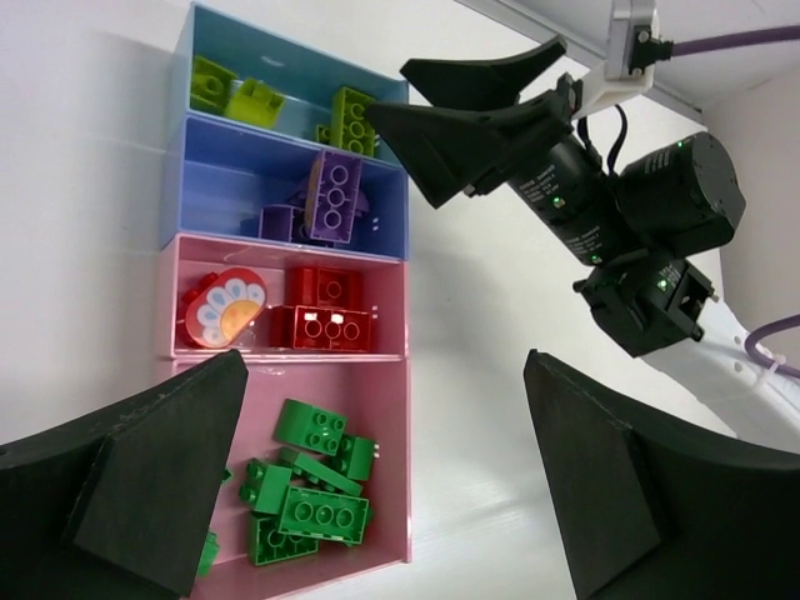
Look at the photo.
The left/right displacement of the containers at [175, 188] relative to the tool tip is 13.4 centimetres left.
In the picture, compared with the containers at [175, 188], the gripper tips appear lower.
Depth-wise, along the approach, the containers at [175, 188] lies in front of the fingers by 16.7 centimetres.
